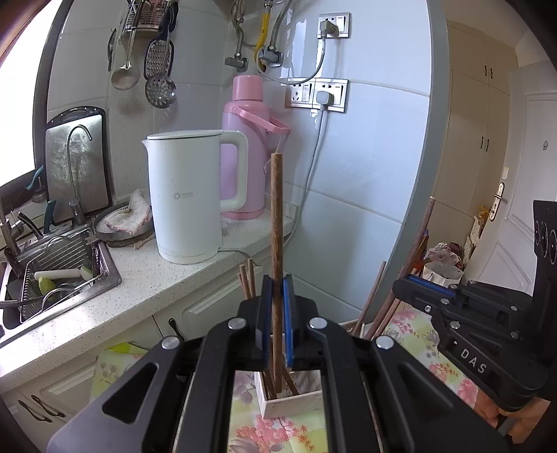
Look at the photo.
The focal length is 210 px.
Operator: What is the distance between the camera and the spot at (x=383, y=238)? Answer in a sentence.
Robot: Its depth is about 49.3 cm.
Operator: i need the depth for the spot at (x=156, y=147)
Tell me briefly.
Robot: Maybe 30.4 cm.
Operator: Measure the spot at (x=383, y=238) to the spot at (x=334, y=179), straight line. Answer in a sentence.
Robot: It's about 19.5 cm.
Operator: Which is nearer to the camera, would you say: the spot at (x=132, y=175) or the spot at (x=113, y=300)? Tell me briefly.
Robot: Looks like the spot at (x=113, y=300).
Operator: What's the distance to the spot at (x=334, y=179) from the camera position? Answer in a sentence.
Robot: Its depth is about 52.6 cm.
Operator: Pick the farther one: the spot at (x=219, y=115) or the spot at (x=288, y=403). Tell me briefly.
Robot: the spot at (x=219, y=115)
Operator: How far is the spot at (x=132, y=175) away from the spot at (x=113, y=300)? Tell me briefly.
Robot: approx 46.6 cm
